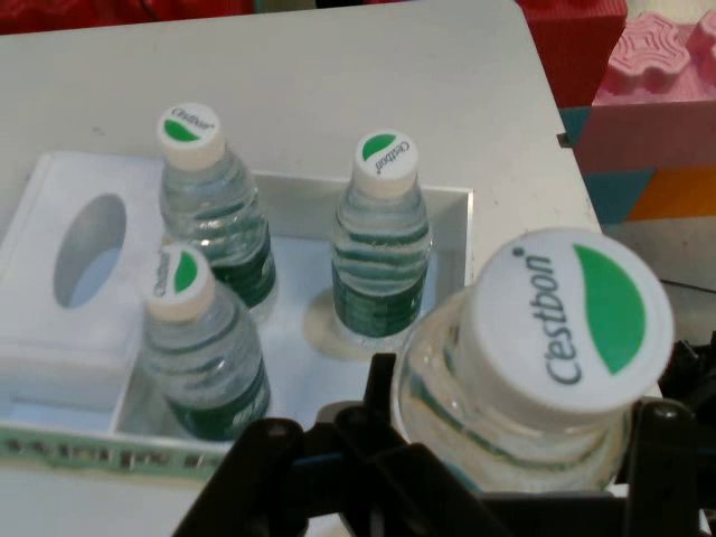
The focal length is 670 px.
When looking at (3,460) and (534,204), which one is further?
(534,204)

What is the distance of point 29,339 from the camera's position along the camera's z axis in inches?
16.06

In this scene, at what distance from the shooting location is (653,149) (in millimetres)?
1022

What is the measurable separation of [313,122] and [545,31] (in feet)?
1.25

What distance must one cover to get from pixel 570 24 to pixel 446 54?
0.26 metres

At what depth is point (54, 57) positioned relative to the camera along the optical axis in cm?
64.1

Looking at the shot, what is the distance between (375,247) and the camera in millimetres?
371

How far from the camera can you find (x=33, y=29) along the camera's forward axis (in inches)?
29.20

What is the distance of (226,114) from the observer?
60.2cm

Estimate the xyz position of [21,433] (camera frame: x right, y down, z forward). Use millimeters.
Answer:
(-191, 94, 387)

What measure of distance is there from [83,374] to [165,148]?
0.522 ft

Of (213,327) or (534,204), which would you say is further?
(534,204)

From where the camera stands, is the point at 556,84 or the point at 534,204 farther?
the point at 556,84

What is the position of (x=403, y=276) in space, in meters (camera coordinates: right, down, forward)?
(0.026, 0.005, 0.388)

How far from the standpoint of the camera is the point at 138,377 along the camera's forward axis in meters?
0.40

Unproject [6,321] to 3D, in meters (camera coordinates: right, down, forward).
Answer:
(-0.214, 0.033, 0.414)

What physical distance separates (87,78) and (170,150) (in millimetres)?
348

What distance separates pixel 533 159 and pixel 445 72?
0.12 metres

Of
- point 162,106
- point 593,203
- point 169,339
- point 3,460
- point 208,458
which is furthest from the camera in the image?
point 593,203

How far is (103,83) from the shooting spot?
2.043 feet

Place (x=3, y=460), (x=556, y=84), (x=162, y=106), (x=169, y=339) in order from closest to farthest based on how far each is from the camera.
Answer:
(x=169, y=339), (x=3, y=460), (x=162, y=106), (x=556, y=84)

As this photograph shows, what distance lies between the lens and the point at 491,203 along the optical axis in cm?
55.0

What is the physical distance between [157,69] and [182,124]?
32.7cm
